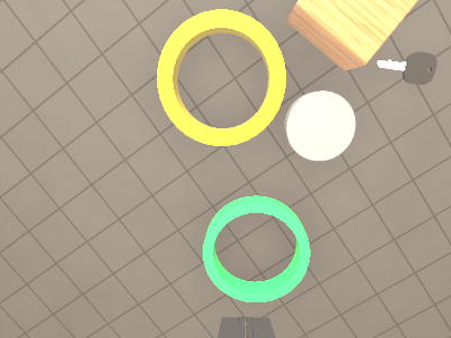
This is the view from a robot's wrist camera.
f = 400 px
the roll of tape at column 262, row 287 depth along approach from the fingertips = 7.6 inches
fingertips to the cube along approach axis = 5.3 inches
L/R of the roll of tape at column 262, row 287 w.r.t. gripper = Right
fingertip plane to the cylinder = 7.1 inches
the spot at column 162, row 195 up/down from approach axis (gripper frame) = Up by 0.6 inches
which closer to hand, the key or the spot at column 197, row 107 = The spot at column 197, row 107
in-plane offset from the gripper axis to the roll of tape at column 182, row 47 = Left by 1.8 inches; up by 5.4 inches
